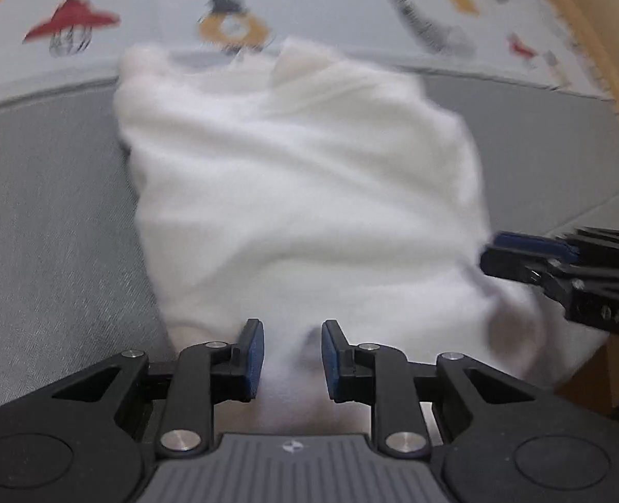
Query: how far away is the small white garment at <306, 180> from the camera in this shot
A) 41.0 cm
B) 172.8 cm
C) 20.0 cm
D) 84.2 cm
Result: C
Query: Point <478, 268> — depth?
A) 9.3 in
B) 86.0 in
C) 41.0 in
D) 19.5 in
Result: A
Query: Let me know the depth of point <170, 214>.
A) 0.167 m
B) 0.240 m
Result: A
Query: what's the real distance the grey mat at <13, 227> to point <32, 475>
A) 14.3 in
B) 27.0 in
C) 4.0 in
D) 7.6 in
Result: D
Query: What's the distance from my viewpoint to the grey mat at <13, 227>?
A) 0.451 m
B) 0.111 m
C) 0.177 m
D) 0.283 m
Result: C
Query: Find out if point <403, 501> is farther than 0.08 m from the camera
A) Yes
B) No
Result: B
